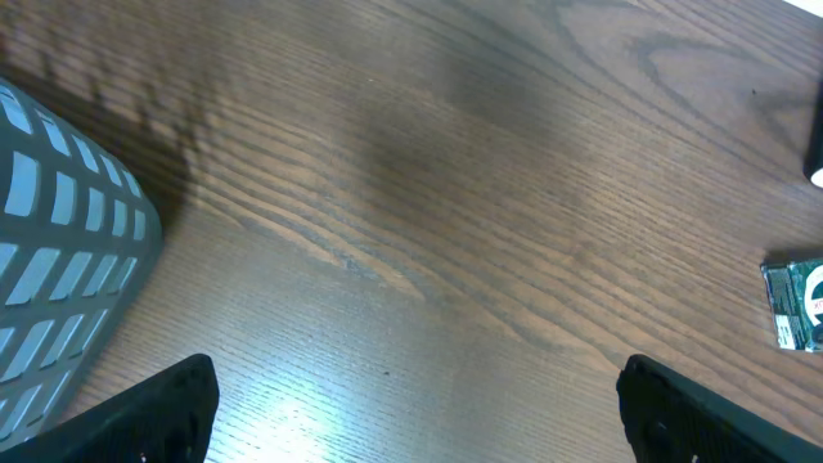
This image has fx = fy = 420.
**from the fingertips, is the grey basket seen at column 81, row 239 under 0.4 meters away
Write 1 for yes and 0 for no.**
1

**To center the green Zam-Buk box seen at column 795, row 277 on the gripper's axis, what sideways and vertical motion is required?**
right: 0.275 meters / down: 0.088 meters

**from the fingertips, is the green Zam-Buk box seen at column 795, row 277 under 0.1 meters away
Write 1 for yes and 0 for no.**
0

